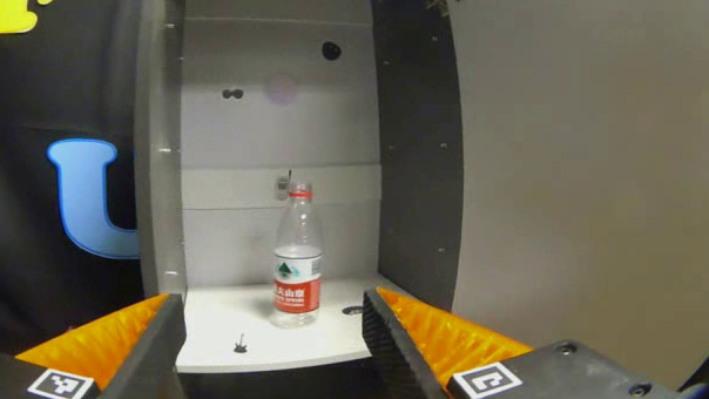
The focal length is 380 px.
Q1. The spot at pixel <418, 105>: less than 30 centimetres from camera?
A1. no

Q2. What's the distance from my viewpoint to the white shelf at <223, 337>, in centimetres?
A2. Looks like 44.9 centimetres.

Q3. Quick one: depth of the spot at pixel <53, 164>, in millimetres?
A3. 598 millimetres, roughly.

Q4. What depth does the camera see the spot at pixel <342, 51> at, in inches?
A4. Somewhere near 25.7 inches.

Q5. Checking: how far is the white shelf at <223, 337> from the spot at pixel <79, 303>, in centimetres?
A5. About 49.2 centimetres apart.

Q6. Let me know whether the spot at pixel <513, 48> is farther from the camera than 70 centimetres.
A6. no

